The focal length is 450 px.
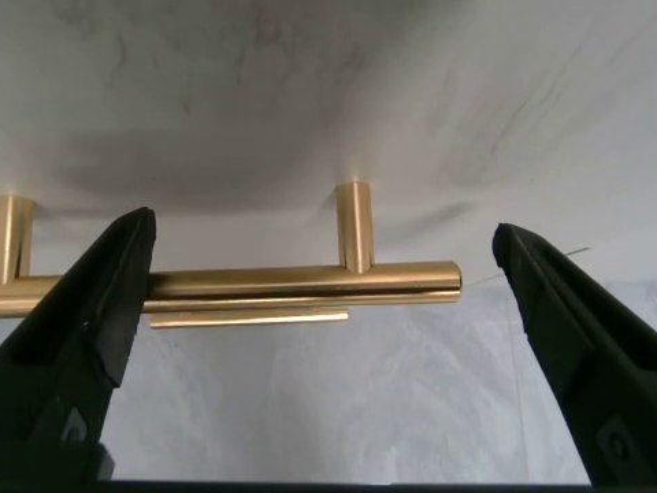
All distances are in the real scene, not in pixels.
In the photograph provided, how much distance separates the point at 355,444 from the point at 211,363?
0.188m

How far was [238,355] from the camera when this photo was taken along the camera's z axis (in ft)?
1.653

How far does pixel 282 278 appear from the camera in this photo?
0.133 meters

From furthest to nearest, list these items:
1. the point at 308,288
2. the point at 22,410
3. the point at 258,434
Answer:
the point at 258,434 → the point at 308,288 → the point at 22,410

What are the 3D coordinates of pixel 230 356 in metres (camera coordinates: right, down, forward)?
(-0.112, 0.126, 0.503)

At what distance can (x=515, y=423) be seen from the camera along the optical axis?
525 millimetres

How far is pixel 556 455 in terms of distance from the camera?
0.533 m

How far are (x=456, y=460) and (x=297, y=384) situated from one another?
0.201 meters

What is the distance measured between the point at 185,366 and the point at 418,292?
1.387 ft

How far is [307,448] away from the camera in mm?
505

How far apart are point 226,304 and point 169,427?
42.4cm

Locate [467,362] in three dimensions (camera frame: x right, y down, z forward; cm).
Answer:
(15.8, 13.3, 52.5)

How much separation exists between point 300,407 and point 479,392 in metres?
0.205

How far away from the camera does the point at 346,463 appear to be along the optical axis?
0.513m

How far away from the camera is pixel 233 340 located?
0.506m

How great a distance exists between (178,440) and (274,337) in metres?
0.153

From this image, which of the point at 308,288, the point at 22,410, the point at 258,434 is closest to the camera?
the point at 22,410

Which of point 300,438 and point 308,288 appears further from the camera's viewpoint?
point 300,438

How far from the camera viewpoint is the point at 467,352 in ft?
1.730

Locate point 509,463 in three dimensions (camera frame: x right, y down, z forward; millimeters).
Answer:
(205, 247, 522)

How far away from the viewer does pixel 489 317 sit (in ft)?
1.759

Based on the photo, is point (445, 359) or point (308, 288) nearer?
point (308, 288)
